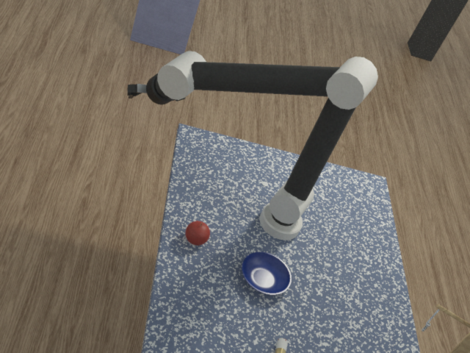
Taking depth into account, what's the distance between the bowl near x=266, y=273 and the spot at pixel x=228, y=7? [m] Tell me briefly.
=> Straight line: 2.62 m.
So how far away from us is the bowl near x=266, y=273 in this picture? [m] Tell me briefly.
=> Estimated at 1.76 m.
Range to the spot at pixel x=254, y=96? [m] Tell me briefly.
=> The spot at pixel x=254, y=96 sits about 3.44 m away.
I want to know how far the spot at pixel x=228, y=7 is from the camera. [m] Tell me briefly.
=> Around 4.04 m.
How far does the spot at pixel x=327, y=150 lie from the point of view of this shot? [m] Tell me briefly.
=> Looks like 1.67 m.
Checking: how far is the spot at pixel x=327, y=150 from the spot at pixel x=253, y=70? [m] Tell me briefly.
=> Roughly 0.28 m in a straight line.
